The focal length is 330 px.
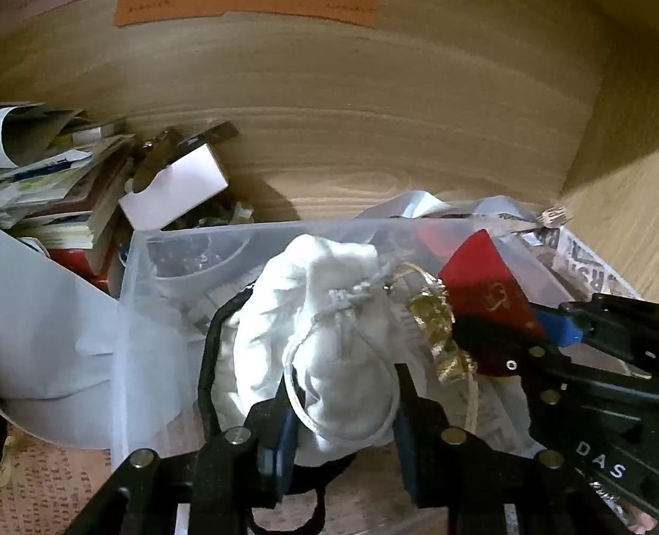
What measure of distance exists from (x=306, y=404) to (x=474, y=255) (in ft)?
0.375

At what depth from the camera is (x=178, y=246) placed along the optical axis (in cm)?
16.3

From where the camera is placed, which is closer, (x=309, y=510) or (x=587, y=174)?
(x=309, y=510)

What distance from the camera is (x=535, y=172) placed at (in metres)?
0.347

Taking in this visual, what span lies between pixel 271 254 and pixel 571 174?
41.7 cm

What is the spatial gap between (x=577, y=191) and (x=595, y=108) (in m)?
0.123

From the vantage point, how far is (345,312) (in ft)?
0.312

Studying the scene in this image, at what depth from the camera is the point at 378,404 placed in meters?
0.087

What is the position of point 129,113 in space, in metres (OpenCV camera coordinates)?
(-0.162, -0.127, 0.208)

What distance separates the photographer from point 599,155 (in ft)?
0.979

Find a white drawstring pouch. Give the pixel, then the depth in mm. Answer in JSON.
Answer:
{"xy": [317, 331], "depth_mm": 92}

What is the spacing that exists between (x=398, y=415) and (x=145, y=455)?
0.233ft

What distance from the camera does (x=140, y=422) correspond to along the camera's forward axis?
92 mm

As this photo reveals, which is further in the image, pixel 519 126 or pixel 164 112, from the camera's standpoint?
pixel 519 126

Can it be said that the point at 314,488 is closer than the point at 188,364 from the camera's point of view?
Yes

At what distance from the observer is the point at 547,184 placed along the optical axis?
36.2 cm

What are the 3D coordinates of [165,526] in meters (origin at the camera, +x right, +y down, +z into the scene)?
(-0.039, 0.057, 0.049)

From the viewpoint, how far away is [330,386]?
86mm
